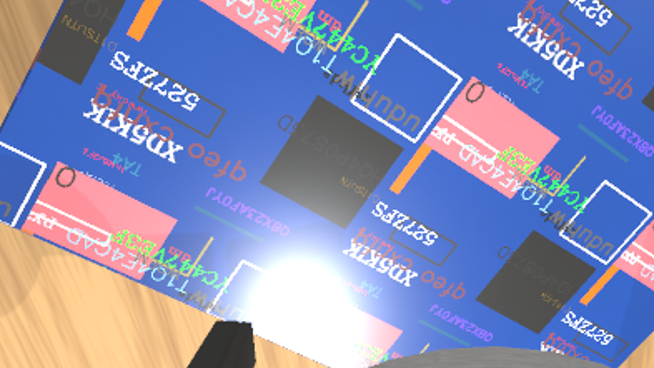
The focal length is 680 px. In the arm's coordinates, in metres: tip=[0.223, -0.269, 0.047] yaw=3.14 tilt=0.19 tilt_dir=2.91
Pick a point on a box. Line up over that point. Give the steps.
Box: at (391, 139)
Where the gripper would land: (400, 186)
Error right in the image ≈ -0.003 m
Error up in the image ≈ 0.016 m
Image right, in the arm's axes = (cos(yaw), sin(yaw)) = (cos(3.14), sin(3.14)) = (-1.000, 0.002)
Image up, in the arm's axes = (-sin(yaw), cos(yaw)) = (-0.002, -1.000)
Move = error right × image right + error up × image up = -0.003 × (-1.000, 0.002) + 0.016 × (-0.002, -1.000) = (0.003, -0.016) m
Target = tip + move = (0.223, -0.269) + (0.003, -0.016) = (0.226, -0.285) m
Length of the move = √(0.003² + (-0.016)²) = 0.016 m
Lined up before moving (within 0.02 m)? 0.016 < 0.02, so yes
